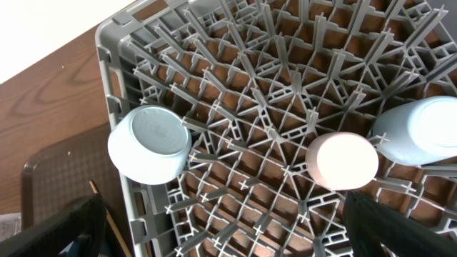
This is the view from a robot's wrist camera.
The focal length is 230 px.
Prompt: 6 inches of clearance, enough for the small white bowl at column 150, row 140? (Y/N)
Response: Y.

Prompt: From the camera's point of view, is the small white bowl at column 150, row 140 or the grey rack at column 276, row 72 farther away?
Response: grey rack

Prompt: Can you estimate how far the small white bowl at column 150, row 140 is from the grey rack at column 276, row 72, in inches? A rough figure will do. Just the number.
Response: 9

